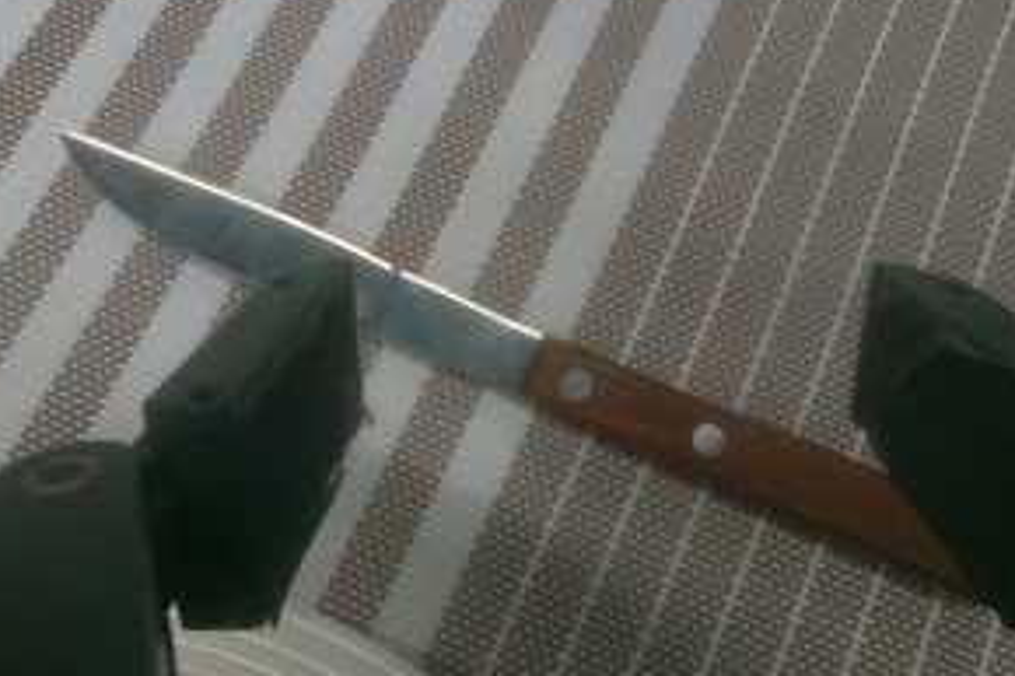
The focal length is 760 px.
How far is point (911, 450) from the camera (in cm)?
8.5
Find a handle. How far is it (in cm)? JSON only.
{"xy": [789, 474], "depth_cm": 15.8}
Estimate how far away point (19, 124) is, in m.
0.17
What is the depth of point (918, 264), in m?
0.18
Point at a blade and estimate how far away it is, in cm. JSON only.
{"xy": [236, 232], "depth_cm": 16.7}
